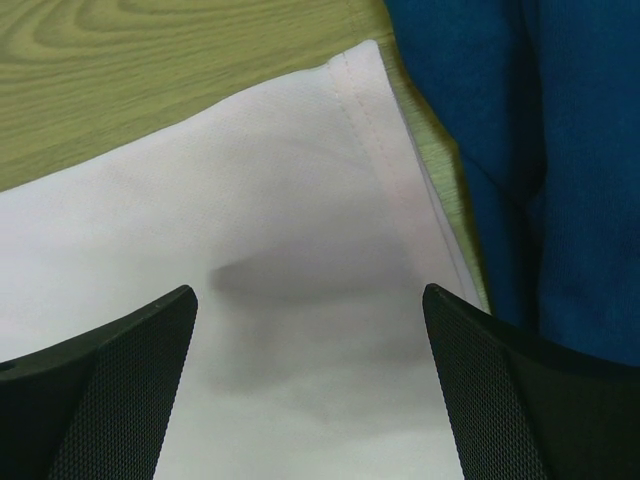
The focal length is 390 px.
Question: What's the distance from my viewpoint to the spot at pixel column 429, row 91?
a) 13.9 centimetres
b) 8.8 centimetres
Answer: a

Question: distance from camera to the spot at pixel column 332, row 305?
a) 31.6 centimetres
b) 16.7 centimetres
c) 59.8 centimetres
d) 113.2 centimetres
Answer: b

Question: Check whether the distance from the camera to the spot at pixel column 392, row 38 exceeds 33 centimetres.
a) No
b) Yes
Answer: a

Question: Tell me the distance between the spot at pixel column 392, row 38 and the spot at pixel column 332, row 305.
a) 18.8 centimetres
b) 10.8 centimetres
c) 32.7 centimetres
Answer: b

Question: So which is further, the spot at pixel column 343, row 206 or the spot at pixel column 492, row 37?
a) the spot at pixel column 343, row 206
b) the spot at pixel column 492, row 37
Answer: a

